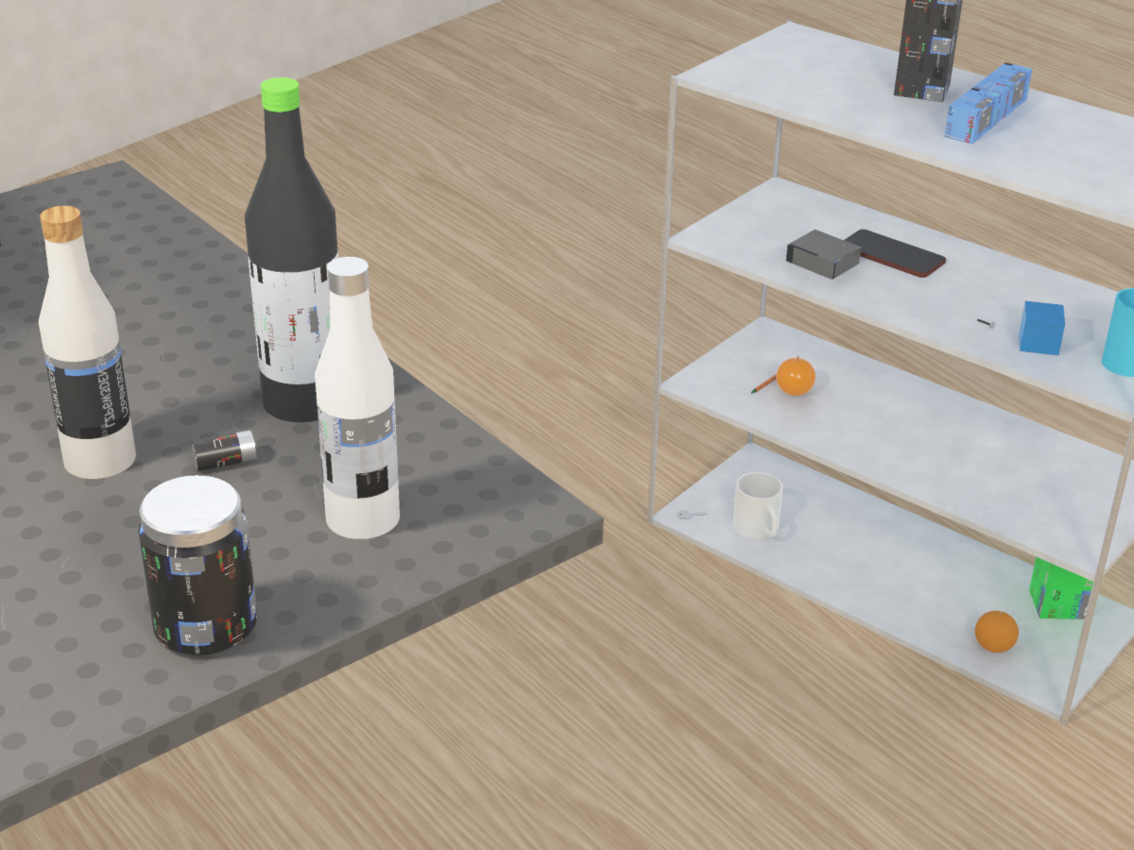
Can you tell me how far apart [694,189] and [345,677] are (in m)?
1.836

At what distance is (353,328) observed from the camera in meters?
1.267

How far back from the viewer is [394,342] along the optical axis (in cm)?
338.4

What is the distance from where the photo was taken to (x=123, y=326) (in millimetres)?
1632

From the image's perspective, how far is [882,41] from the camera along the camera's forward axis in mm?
4838

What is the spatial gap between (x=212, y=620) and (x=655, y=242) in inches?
104.31

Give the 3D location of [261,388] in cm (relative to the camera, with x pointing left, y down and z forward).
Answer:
(27.3, -3.2, 151.0)

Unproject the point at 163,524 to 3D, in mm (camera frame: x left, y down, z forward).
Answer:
(281, 69, 1179)

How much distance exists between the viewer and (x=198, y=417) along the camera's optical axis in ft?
4.923

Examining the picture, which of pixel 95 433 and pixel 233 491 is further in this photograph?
pixel 95 433

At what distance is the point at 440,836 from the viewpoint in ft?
7.524

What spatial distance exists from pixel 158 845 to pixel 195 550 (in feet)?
4.011

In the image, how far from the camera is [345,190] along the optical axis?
3.961m

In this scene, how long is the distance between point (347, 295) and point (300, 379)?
0.238 metres

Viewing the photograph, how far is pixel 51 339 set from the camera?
1.350 m

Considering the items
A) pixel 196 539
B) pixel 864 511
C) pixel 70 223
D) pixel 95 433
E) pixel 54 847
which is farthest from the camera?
pixel 864 511

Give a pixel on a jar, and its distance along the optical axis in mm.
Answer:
(197, 565), 1186 mm

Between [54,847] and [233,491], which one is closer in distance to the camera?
[233,491]
